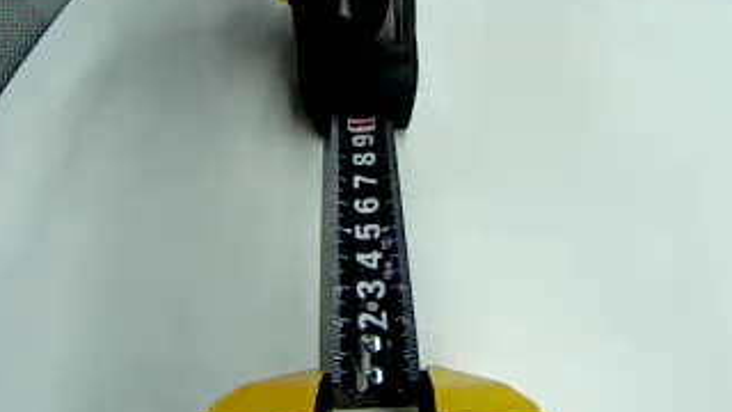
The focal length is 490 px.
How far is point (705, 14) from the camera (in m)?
0.256
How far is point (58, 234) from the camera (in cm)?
16.9
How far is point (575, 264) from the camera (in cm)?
15.0
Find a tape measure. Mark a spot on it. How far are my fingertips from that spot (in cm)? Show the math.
Where the fingertips would meet: pixel (377, 366), depth ≈ 12.5 cm
Tape measure: pixel (371, 349), depth ≈ 12.0 cm
Forward = object depth - fingertip depth = 12.0 - 12.5 = -0.5 cm
Right of the fingertips ≈ -0.2 cm
Down from the fingertips ≈ -0.8 cm
Distance = √(forward² + right² + down²) = √((-0.5)² + (-0.2)² + (-0.8)²) = 1.0 cm
